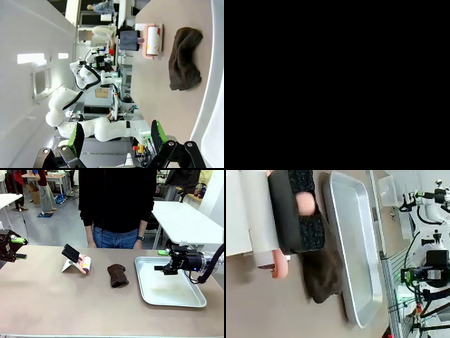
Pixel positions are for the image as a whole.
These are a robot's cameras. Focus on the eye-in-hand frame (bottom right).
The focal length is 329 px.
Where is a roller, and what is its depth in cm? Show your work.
Pixel: (254, 203)
Opposite edges: (245, 208), (271, 204)
Size in pixels = √((271 − 245)² + (208 − 204)²) = 26 px
Physical size ≈ 2.5 cm
Depth = focal length × physical size / size in pixels = 329 × 2.5 / 26 = 31.6 cm
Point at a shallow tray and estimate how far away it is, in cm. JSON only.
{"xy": [356, 230], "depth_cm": 88.8}
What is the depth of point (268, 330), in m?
0.441
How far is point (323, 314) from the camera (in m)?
0.617
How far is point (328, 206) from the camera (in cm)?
67.6
